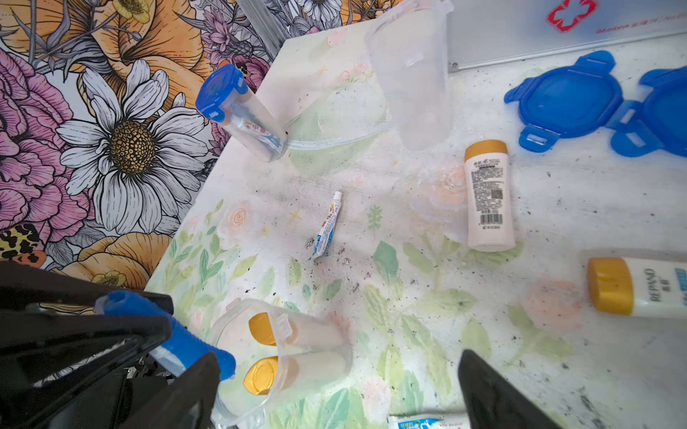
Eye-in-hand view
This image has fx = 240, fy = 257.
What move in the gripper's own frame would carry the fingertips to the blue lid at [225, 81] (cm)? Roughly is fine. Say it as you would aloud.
left seventeen centimetres; up eleven centimetres; forward thirty-five centimetres

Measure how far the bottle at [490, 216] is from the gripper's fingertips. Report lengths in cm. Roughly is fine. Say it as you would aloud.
twenty-two centimetres

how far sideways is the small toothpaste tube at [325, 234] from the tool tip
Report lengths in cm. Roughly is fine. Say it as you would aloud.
left two centimetres

